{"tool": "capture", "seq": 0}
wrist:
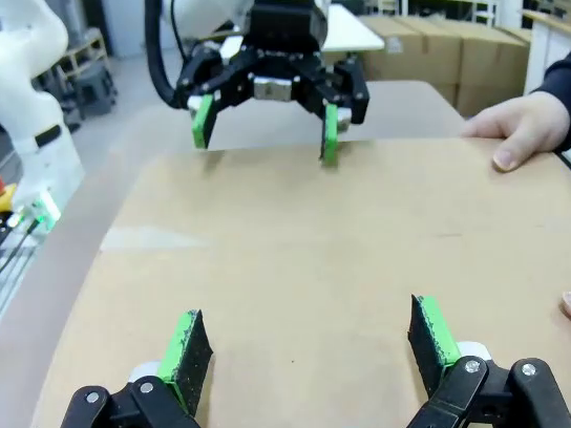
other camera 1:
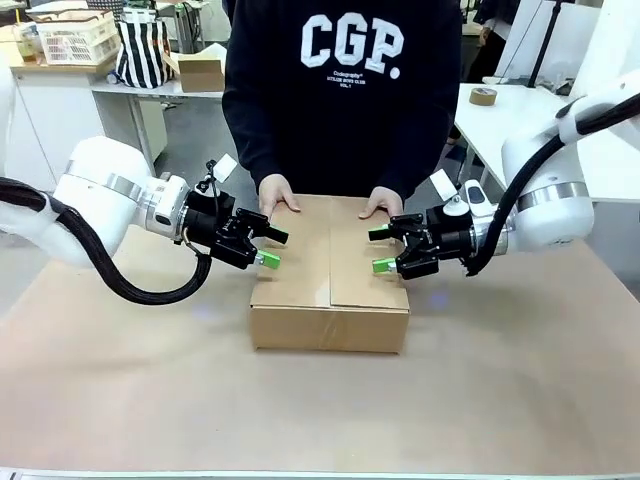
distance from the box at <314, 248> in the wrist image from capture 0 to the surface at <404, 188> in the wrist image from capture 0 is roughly 8.2 centimeters
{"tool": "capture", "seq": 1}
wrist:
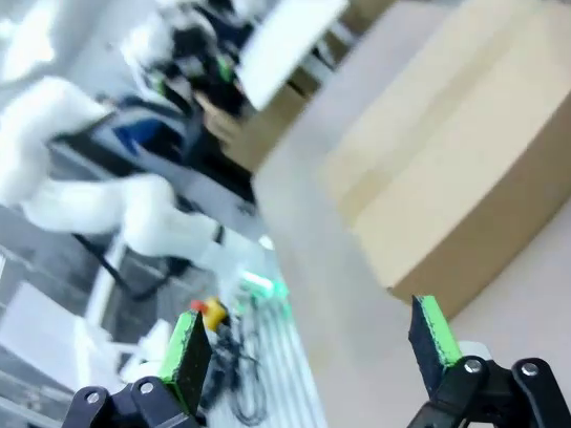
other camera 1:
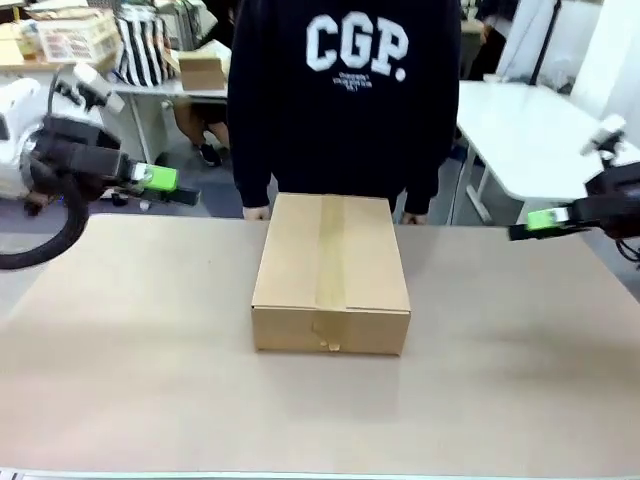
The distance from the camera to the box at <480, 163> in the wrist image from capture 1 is 31.0 centimeters.
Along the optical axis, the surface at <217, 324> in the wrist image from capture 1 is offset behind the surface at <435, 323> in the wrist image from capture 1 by 88.8 centimeters.
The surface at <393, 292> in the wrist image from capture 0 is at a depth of 18.1 centimeters.
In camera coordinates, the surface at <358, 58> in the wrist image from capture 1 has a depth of 87.1 centimeters.
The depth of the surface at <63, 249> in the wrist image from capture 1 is 349.4 centimeters.
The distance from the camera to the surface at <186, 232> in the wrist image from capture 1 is 79.2 centimeters.
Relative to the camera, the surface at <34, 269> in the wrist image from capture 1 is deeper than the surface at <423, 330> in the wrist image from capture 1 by 290.7 centimeters.
